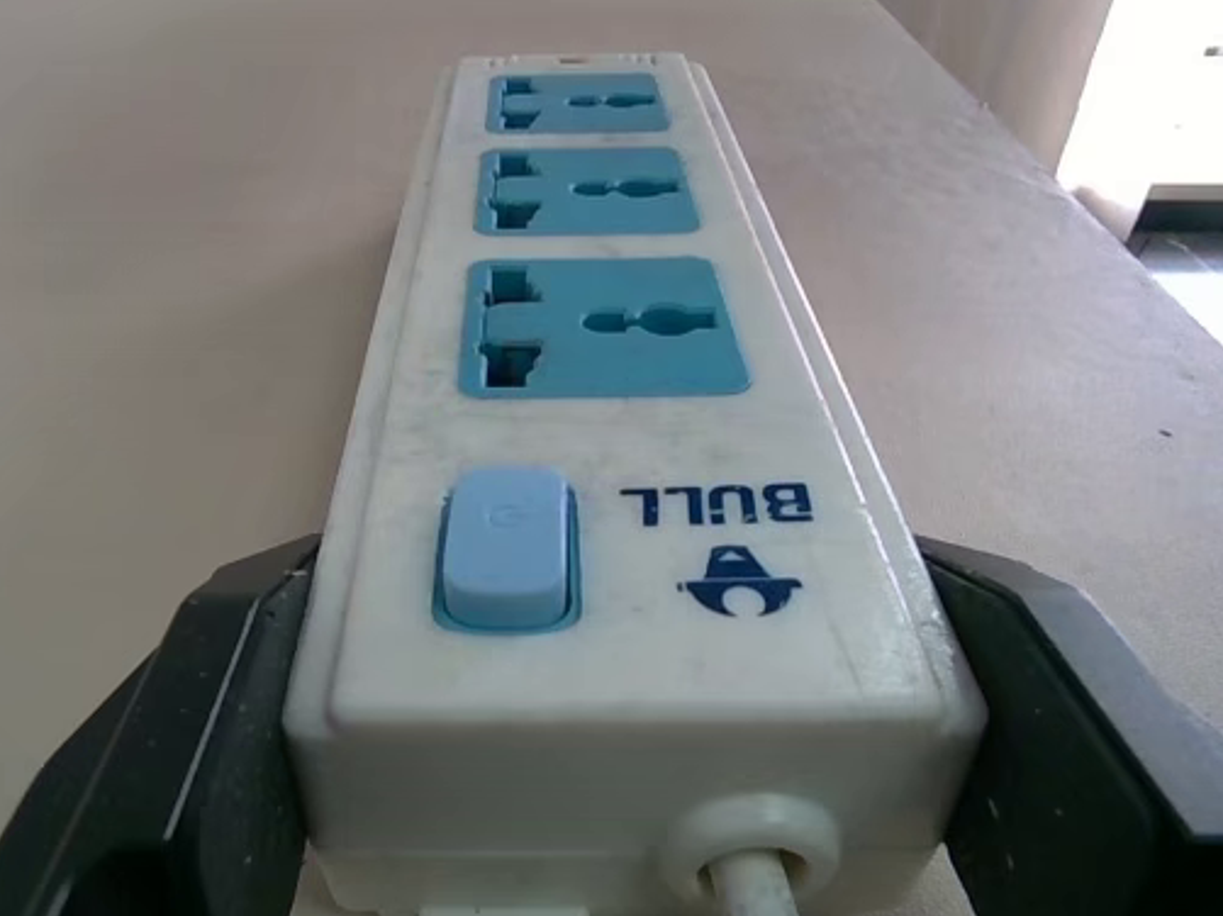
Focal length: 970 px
Q: Disregarding distance from the camera, which is smaller: the power strip or the blue switch?
A: The blue switch.
Q: What camera-frame translation would place the power strip seen at x=627, y=641 exactly where the blue switch seen at x=507, y=573 is (left/right, up/down, forward/back)?
A: Left by 10 millimeters / up by 5 millimeters / forward by 2 millimeters.
